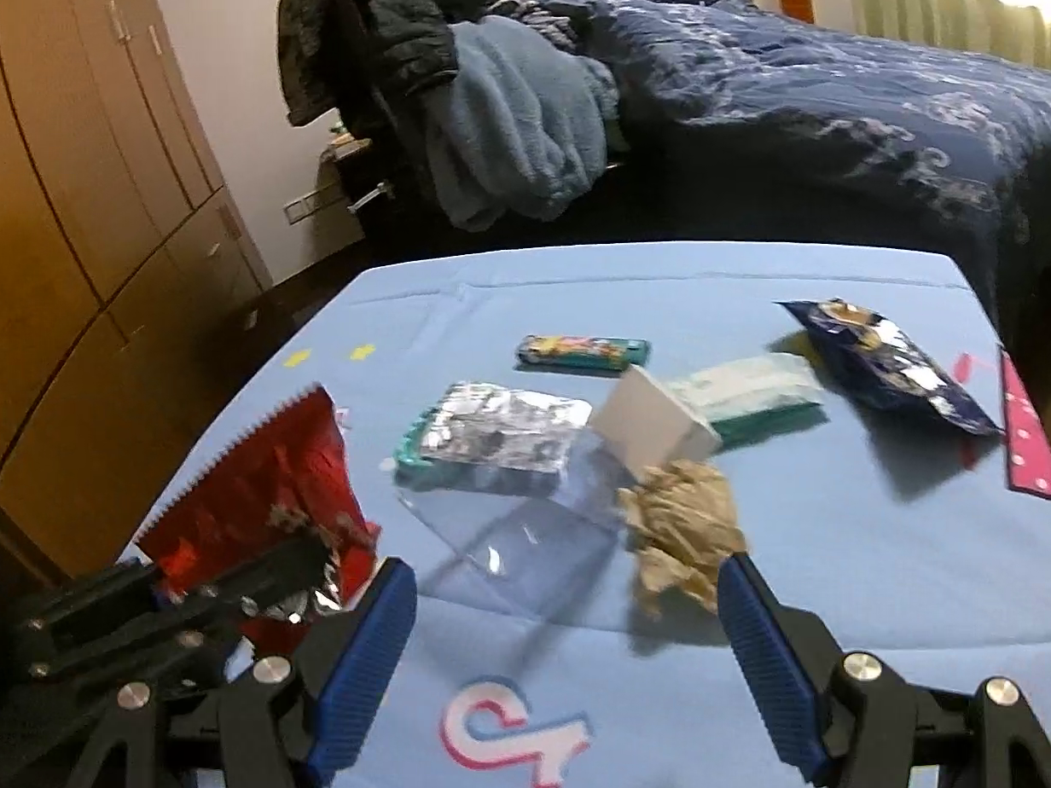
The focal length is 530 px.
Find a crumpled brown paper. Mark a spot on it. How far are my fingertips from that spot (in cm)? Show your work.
Where the fingertips would meet: at (573, 571), depth ~ 12.9 cm
Crumpled brown paper: at (682, 530), depth ~ 17.6 cm
Forward = object depth - fingertip depth = 17.6 - 12.9 = 4.7 cm
Right of the fingertips ~ 3.8 cm
Down from the fingertips ~ -0.1 cm
Total distance = sqrt(forward**2 + right**2 + down**2) = sqrt(4.7**2 + 3.8**2 + (-0.1)**2) = 6.0 cm
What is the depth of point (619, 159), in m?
0.83
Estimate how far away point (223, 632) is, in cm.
10.7
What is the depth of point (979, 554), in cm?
16.2
